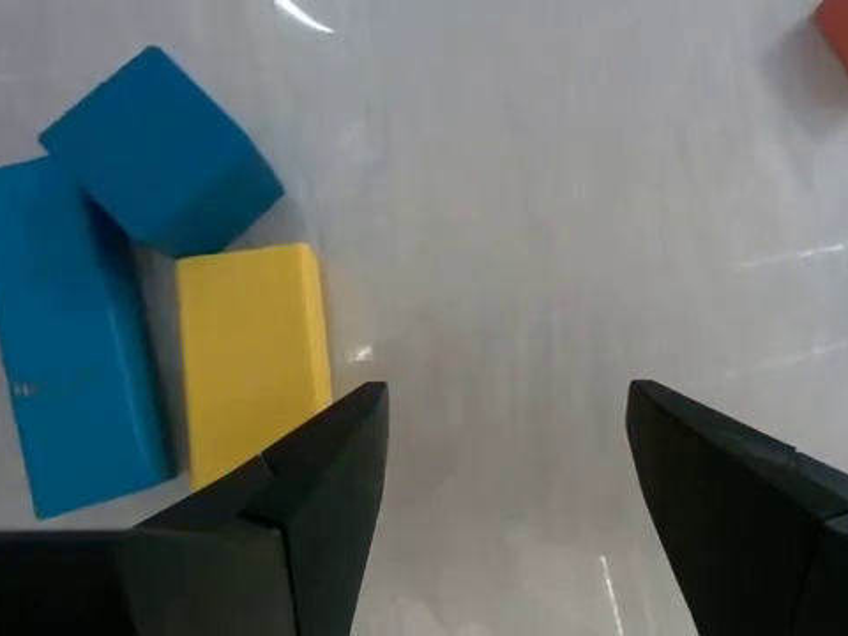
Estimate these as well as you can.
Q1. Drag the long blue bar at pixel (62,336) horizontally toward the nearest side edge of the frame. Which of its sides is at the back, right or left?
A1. right

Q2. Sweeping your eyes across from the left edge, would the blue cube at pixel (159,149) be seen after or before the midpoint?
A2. before

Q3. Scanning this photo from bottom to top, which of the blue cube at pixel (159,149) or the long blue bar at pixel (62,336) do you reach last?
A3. the blue cube

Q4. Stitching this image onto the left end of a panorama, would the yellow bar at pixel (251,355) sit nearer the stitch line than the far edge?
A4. no

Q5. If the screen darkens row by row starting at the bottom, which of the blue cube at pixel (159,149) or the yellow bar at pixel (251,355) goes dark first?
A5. the yellow bar

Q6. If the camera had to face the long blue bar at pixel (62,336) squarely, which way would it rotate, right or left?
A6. left

